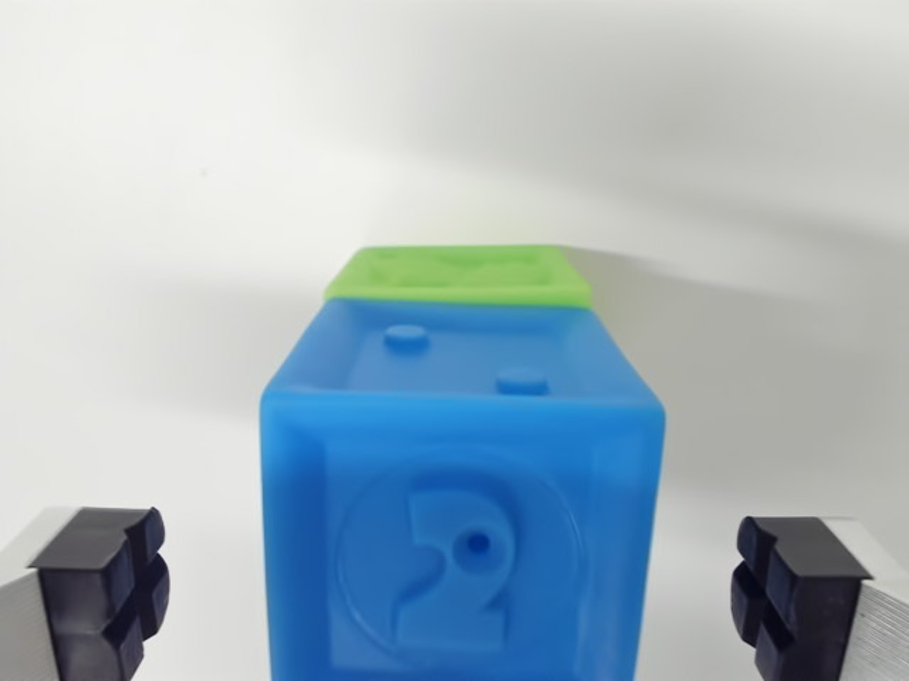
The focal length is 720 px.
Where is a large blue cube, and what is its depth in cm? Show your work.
Position in the image: (462, 453)
Endpoints: (264, 490), (655, 490)
Span in pixels = 655 − 264 = 391 px
Real span ≈ 5.2 cm
Distance from the camera = focal length × real span ÷ span in pixels = 720 × 5.2 ÷ 391 = 9.6 cm
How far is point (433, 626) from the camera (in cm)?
10.3
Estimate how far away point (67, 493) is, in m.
0.214
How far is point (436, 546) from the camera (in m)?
0.100
